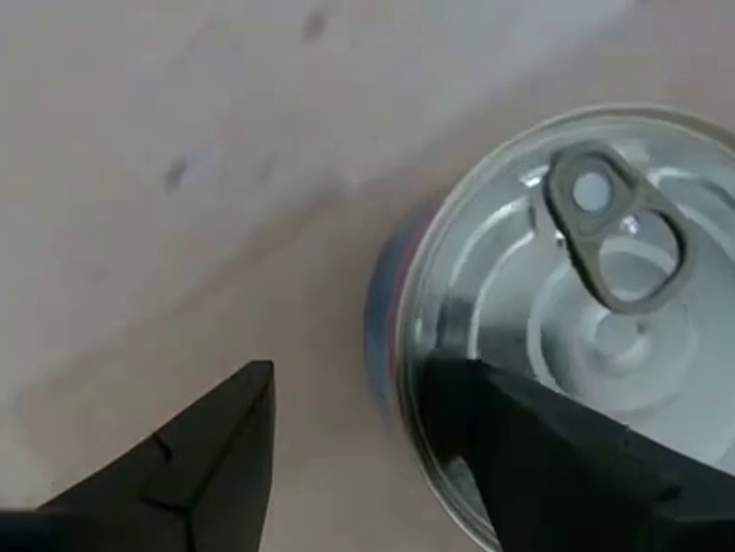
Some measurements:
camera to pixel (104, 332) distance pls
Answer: 4.7 inches
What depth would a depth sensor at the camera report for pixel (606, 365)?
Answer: 4.5 inches
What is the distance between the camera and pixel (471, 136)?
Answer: 5.0 inches
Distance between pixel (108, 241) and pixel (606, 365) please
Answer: 3.9 inches
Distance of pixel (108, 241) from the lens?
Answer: 4.6 inches
